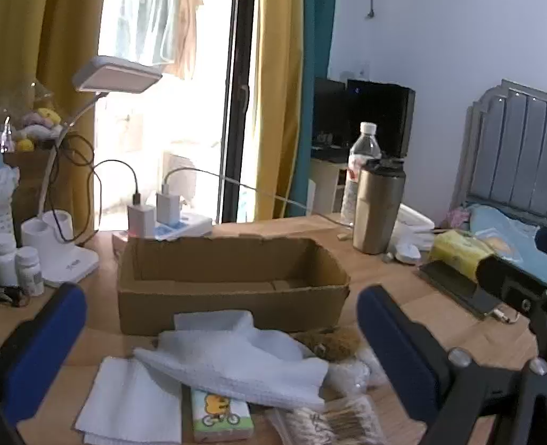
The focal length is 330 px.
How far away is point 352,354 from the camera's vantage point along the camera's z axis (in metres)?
0.304

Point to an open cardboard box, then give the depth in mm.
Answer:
(233, 278), 458 mm

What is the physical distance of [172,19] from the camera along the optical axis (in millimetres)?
1450

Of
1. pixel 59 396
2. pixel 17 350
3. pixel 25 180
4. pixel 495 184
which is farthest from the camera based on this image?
pixel 495 184

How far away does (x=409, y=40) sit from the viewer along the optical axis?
1911mm

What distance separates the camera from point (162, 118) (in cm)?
179.7

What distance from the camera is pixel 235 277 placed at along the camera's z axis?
45.9 centimetres

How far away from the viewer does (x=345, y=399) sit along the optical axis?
25.9 cm

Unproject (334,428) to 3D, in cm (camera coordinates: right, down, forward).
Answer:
(5.6, 16.5, 22.3)

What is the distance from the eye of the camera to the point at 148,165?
77.93 inches

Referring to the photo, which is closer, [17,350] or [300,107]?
[17,350]

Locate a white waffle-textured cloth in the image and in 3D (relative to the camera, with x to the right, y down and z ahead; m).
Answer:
(236, 362), at (-0.029, 0.126, 0.274)

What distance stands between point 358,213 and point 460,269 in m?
0.227

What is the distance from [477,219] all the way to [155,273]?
68.40 inches

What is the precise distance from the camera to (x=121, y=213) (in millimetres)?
2256

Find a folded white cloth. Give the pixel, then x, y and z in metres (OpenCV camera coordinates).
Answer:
(130,405), at (-0.116, 0.163, 0.232)

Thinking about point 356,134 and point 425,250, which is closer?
point 425,250

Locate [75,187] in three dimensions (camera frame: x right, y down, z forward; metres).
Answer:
(-0.395, -0.065, 0.568)

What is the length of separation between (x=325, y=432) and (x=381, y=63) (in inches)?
92.17

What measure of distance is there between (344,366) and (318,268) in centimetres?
18.4
